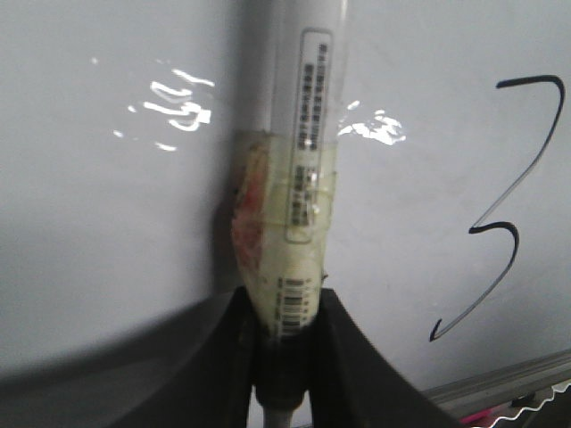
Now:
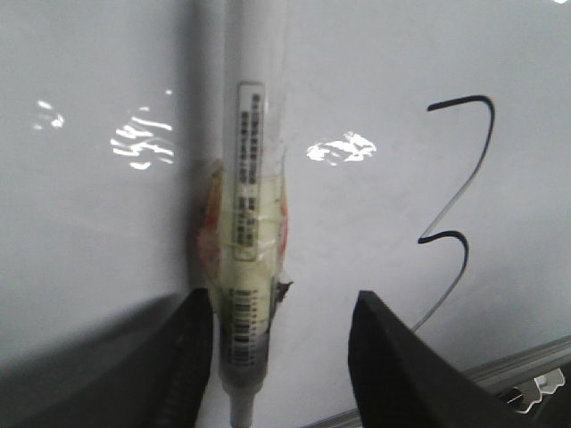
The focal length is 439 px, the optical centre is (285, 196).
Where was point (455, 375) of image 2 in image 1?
on the gripper
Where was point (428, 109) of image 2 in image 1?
[497, 86]
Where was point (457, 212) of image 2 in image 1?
[513, 201]
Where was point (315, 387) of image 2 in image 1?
hidden
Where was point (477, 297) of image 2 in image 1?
[521, 294]
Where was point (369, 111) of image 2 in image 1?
[435, 83]
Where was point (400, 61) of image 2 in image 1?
[474, 27]
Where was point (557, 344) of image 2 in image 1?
out of view
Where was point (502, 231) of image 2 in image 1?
[555, 225]
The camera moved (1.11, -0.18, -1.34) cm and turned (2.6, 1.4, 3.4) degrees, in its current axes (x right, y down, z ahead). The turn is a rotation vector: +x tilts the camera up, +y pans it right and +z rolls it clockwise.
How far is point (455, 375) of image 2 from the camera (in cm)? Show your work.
Match in image 1: it moves with the camera, so can't triangulate
Estimated depth ≈ 7.8 cm
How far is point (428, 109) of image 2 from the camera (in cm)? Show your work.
Match in image 1: (497, 86)
Lens distortion: small
Without the rotation = (497, 86) rotated by (-2.6, -1.4, -3.4) degrees = (476, 96)
Parallax in x = 476 - 428 = 48 px
Pixels from centre = 476 - 285 = 191 px
Depth = (focal length · move right - pixels from centre · move ahead) / parallax = (439 · 1.11 - 191 · (-1.34)) / 48 = (487.29 - (-255.94)) / 48 = 743.23 / 48 = 15.5 cm
